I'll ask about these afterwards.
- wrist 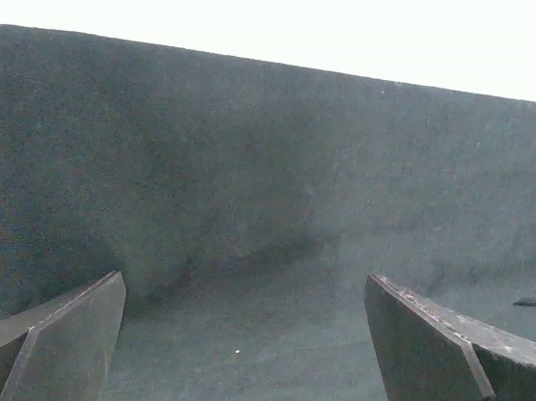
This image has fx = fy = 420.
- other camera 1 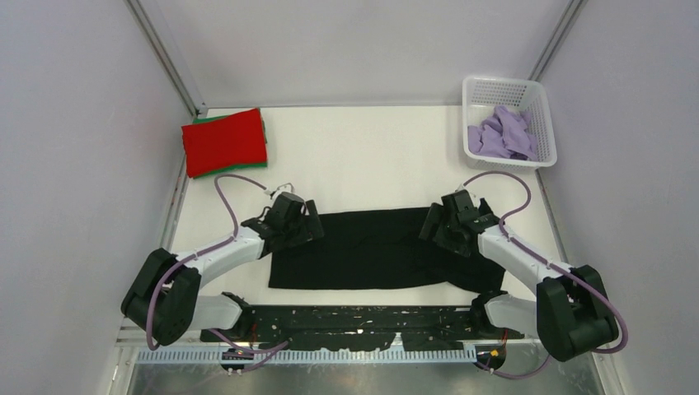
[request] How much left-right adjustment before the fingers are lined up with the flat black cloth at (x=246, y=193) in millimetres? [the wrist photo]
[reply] Estimate: 2 mm right.
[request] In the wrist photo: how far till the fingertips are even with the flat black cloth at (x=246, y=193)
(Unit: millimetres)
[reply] 28 mm from the fingertips.
